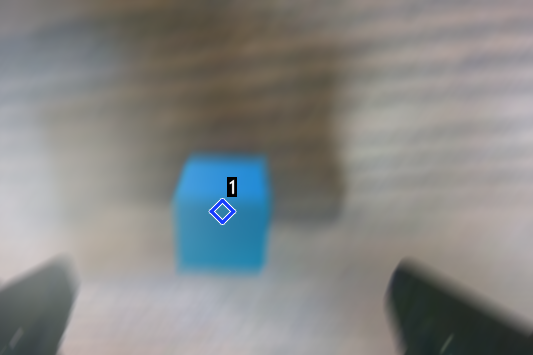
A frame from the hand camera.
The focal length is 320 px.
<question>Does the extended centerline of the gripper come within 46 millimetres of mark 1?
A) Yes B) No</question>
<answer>A</answer>
